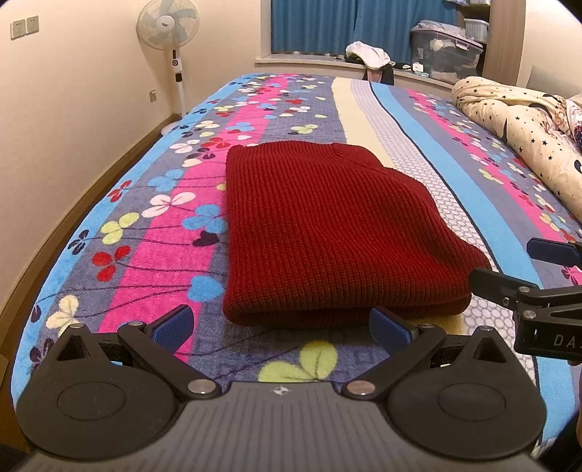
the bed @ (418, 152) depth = 588 millimetres.
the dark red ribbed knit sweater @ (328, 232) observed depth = 239 millimetres.
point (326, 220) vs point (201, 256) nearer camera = Point (326, 220).
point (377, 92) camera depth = 1125 millimetres.
